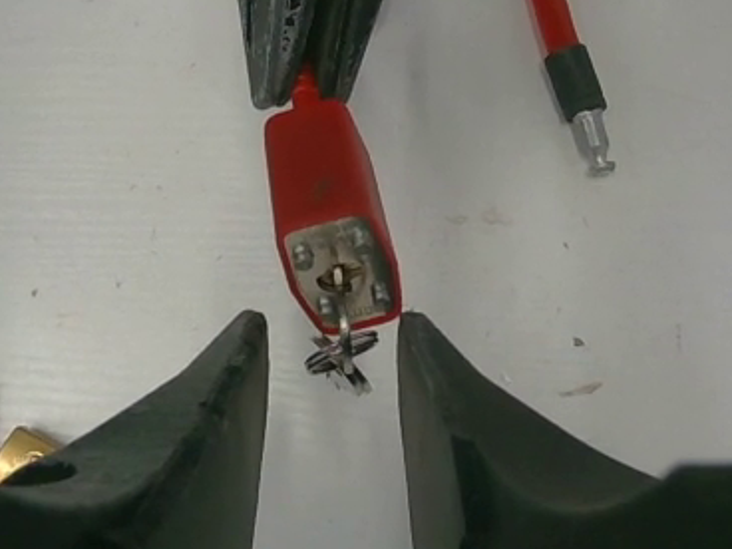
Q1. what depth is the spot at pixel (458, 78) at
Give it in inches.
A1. The depth is 11.7 inches.

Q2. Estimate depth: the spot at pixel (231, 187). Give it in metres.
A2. It's about 0.280 metres away.

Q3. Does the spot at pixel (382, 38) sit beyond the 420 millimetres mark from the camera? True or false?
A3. False

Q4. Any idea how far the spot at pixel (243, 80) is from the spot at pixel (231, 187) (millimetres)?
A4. Around 43 millimetres, point to point.

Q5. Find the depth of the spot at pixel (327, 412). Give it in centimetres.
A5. 26.4 centimetres or so.

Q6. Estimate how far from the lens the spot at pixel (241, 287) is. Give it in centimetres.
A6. I'd estimate 27.2 centimetres.

